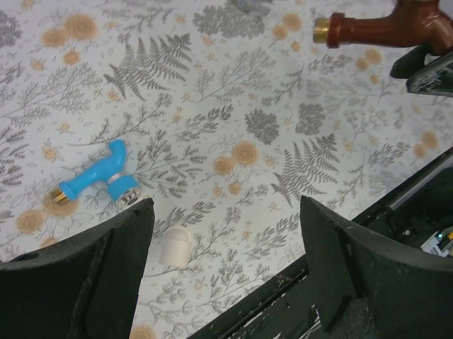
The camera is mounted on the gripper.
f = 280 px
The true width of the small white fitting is 37 millimeters.
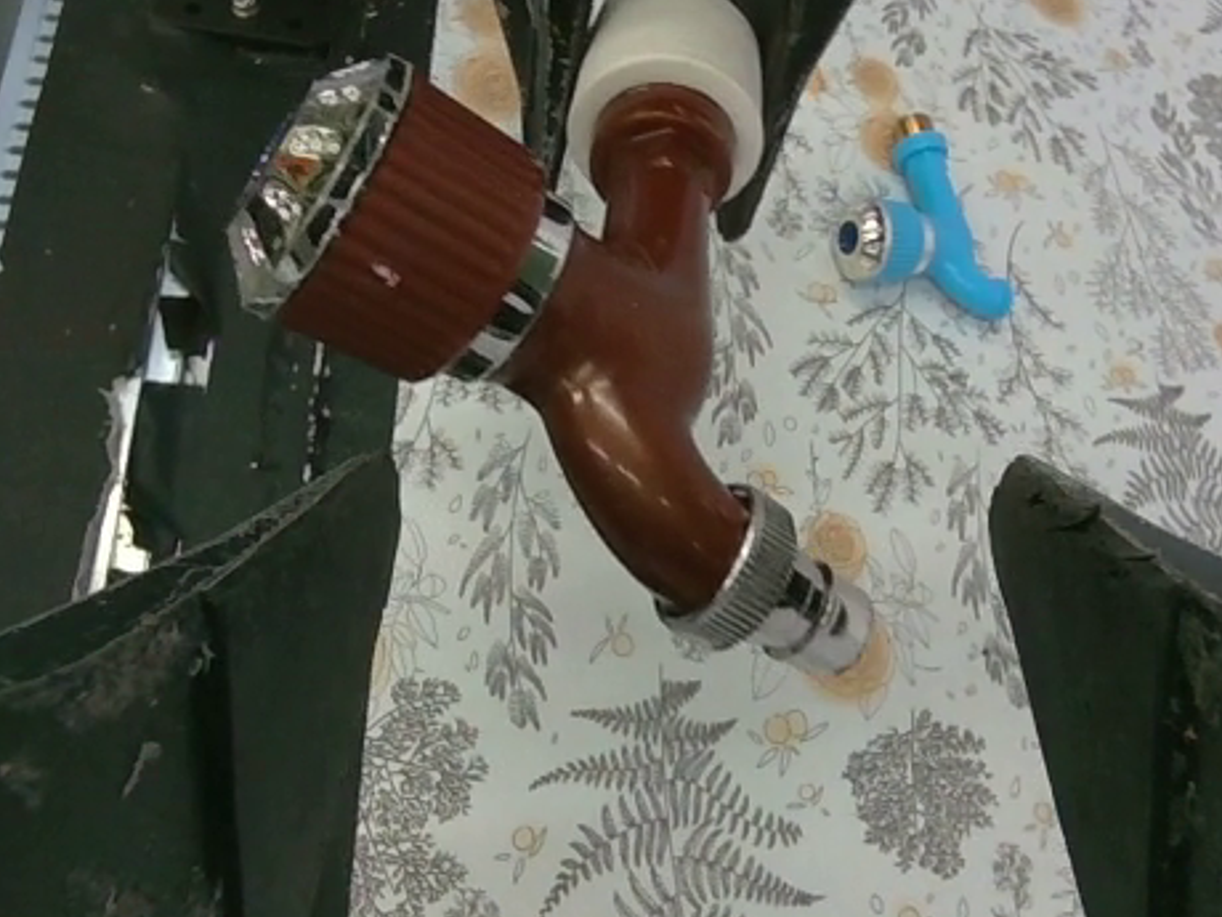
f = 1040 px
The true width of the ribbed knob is 34 millimeters.
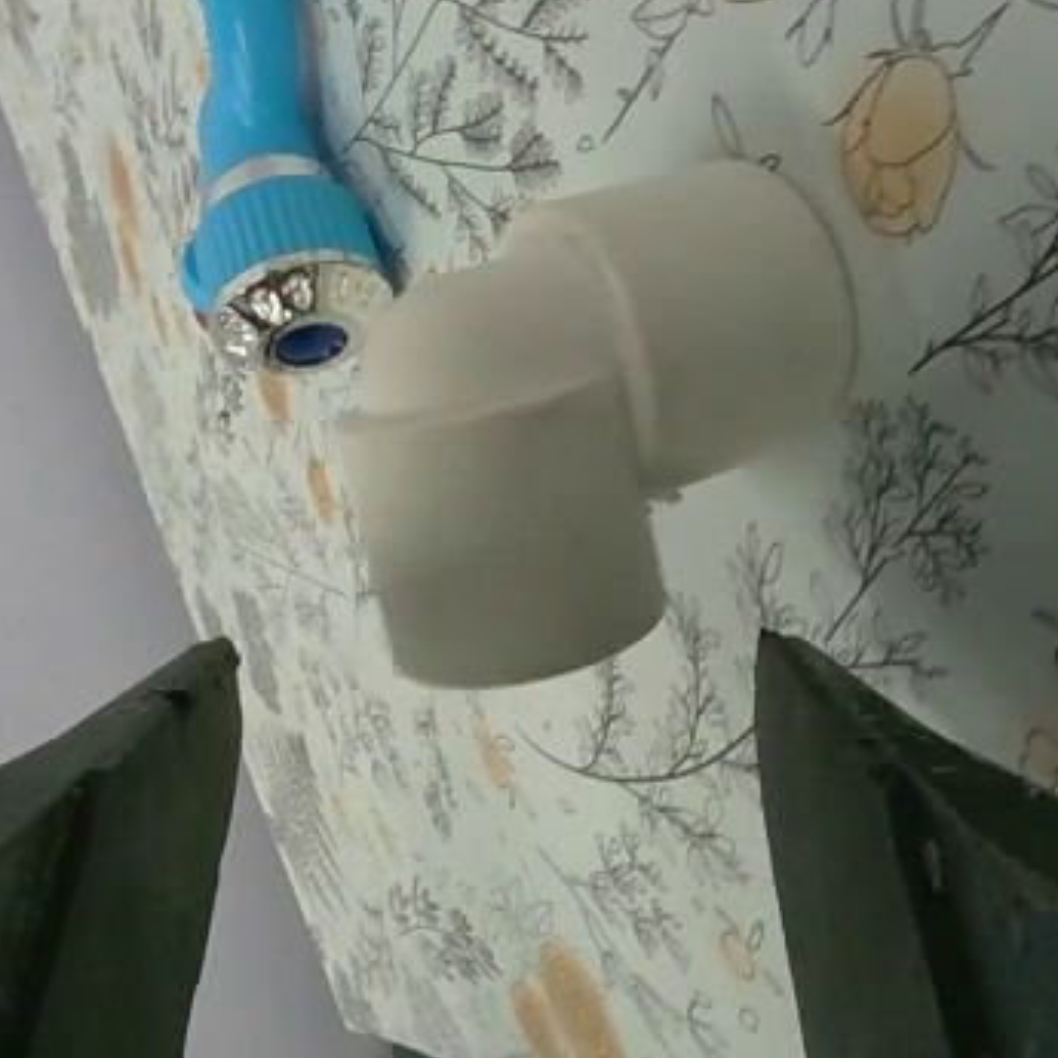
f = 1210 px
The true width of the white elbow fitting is 60 millimeters.
